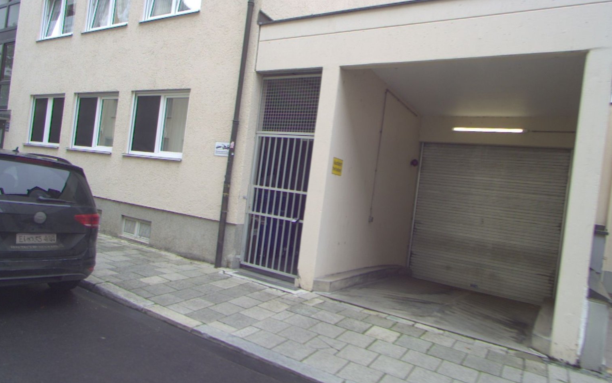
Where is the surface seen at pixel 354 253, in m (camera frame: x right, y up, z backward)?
(0.87, -1.07, -7.04)

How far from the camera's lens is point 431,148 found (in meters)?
9.82

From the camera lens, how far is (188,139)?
7.56 metres

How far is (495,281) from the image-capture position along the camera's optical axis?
8876mm

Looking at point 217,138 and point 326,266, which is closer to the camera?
point 326,266

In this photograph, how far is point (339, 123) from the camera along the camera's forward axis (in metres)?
6.08

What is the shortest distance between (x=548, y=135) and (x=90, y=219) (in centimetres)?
865

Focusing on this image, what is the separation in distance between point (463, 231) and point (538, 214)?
62.2 inches

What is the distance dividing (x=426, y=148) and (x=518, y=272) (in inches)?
135

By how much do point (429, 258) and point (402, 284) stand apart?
2.28m

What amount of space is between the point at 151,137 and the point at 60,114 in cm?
382

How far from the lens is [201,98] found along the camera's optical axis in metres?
7.44

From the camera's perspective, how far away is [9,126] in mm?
11420

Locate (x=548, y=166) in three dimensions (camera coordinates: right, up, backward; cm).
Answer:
(519, 51, -849)

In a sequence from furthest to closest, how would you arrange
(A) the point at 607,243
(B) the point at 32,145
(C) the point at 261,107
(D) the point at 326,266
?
(B) the point at 32,145 > (A) the point at 607,243 > (C) the point at 261,107 > (D) the point at 326,266

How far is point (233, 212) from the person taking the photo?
6808 mm

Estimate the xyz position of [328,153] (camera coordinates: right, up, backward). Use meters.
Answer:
(0.33, 0.56, -5.98)

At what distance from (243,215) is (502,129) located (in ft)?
19.9

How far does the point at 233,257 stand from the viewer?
6.75m

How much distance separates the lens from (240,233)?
684cm

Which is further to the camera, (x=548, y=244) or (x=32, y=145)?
(x=32, y=145)

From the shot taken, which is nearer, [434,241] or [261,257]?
[261,257]

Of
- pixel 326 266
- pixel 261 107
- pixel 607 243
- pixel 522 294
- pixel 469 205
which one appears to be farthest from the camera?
pixel 469 205
